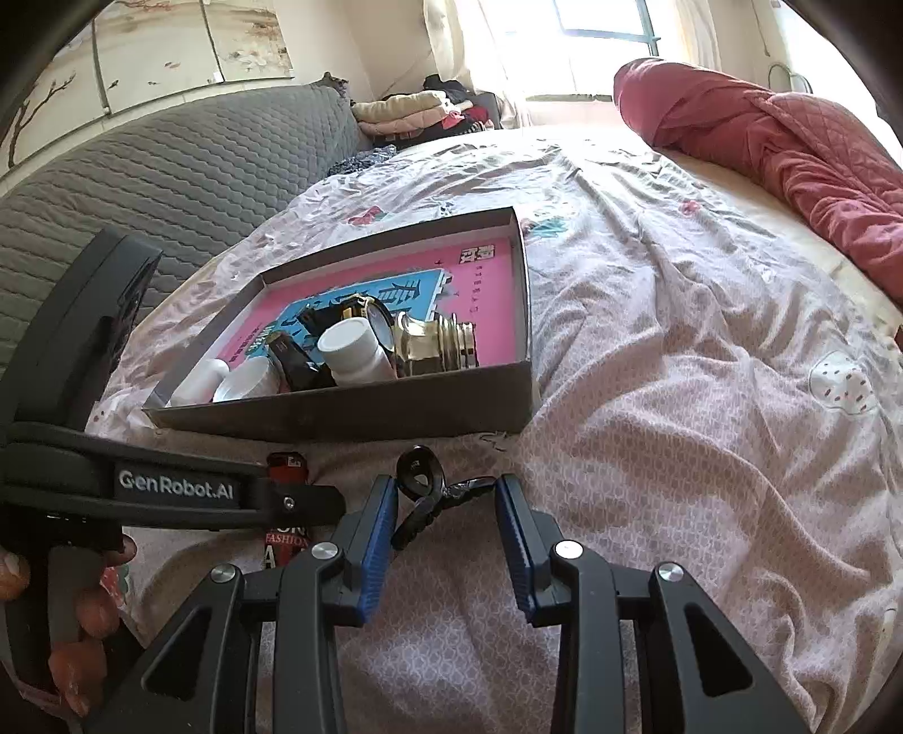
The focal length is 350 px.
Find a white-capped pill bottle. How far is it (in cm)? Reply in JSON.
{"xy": [353, 350], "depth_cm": 14.1}
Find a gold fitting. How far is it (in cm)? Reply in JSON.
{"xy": [434, 344], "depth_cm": 14.3}
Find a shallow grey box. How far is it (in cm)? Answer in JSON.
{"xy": [361, 407], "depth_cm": 15.2}
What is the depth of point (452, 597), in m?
0.108
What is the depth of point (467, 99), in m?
1.771
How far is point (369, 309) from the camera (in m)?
0.180
